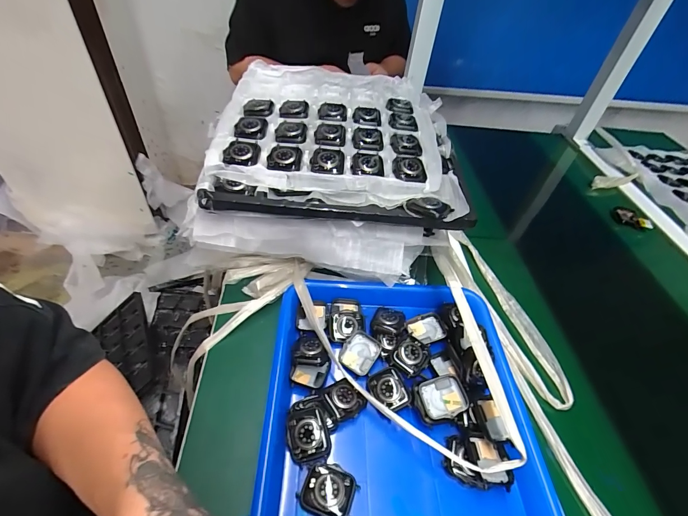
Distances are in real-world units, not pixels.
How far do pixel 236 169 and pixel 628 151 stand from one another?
867 millimetres

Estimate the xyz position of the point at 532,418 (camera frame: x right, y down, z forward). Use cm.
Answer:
(19.7, 16.7, 36.2)

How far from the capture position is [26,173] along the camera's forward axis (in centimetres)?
115.8

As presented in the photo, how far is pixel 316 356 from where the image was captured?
363mm

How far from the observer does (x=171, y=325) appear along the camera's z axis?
859mm

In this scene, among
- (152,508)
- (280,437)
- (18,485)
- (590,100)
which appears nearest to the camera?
(152,508)

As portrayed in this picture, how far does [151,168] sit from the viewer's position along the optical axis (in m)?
1.274

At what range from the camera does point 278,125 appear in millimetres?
435

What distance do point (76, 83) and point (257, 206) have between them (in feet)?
3.563

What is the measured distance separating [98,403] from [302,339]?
0.188m

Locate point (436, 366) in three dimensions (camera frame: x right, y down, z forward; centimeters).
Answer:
(10.3, 12.1, 38.7)

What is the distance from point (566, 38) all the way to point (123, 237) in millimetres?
1857

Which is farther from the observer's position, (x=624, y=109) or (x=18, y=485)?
(x=624, y=109)

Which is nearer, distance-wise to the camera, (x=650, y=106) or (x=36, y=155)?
(x=36, y=155)

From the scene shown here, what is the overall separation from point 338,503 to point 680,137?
1909 mm

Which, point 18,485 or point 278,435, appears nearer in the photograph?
point 18,485

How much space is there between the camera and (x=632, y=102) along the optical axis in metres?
1.326

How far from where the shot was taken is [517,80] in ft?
4.648

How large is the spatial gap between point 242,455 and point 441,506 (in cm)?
20.0

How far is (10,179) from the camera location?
45.92 inches

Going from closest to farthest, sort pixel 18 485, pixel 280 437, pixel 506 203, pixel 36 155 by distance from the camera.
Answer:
pixel 18 485 < pixel 280 437 < pixel 506 203 < pixel 36 155

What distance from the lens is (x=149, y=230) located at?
1389 millimetres

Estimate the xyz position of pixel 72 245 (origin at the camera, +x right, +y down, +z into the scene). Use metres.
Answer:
(-1.032, -0.048, 1.318)
